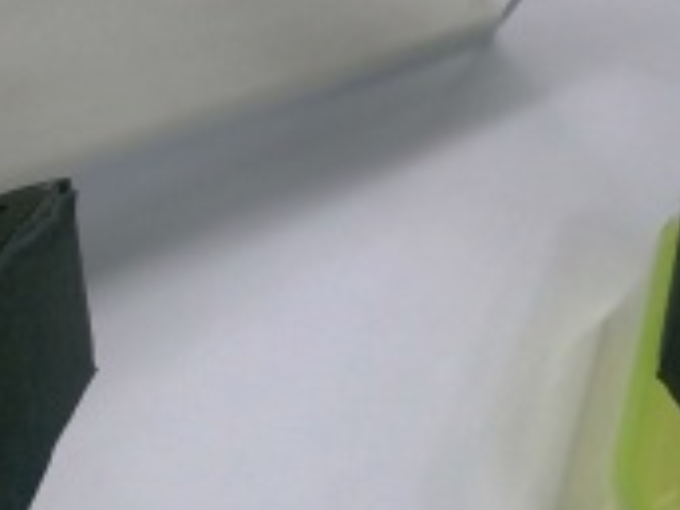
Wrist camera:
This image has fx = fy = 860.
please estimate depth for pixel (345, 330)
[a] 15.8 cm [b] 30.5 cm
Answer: b
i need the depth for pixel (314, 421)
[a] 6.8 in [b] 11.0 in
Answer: b
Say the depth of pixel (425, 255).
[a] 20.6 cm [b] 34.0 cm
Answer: b
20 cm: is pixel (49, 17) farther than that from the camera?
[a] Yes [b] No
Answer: a
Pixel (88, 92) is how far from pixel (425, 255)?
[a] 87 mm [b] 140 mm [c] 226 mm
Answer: b
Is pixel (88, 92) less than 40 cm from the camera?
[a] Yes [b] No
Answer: a
